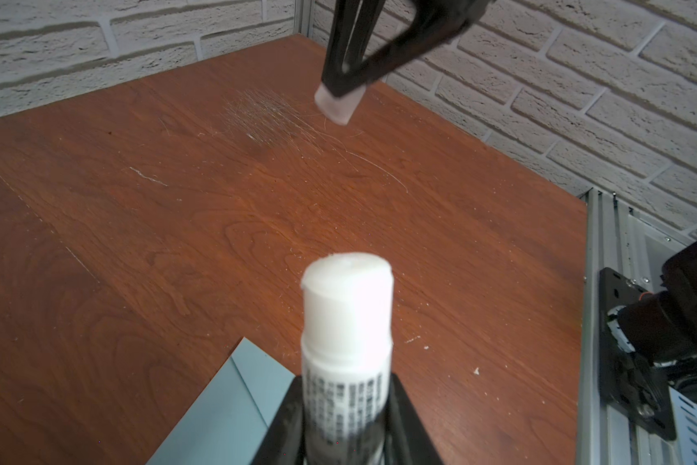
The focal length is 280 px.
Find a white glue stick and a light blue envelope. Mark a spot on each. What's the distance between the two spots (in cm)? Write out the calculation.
White glue stick: pixel (346, 282), depth: about 6.2 cm
Light blue envelope: pixel (222, 426), depth: about 21.4 cm
Difference across the image: about 16.2 cm
Depth difference = 21.4 - 6.2 = 15.2 cm
Total distance = sqrt(difference across the image^2 + depth difference^2) = sqrt(16.2^2 + 15.2^2) = 22.2 cm
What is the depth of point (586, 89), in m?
0.479
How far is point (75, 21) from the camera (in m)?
0.370
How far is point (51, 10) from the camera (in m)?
0.348
